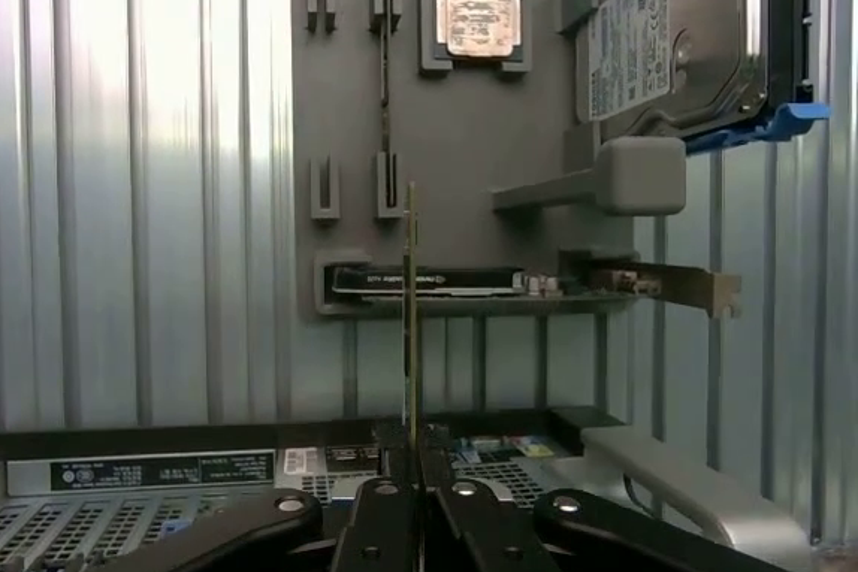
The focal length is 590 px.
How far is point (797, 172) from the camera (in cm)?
38.5
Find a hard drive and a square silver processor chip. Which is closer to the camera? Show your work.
Hard drive: at (673, 44), depth ~ 25.6 cm
Square silver processor chip: at (477, 11), depth ~ 33.3 cm
Comparison: 25.6 < 33.3
Answer: hard drive
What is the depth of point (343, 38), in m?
0.337
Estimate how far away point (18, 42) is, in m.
0.322
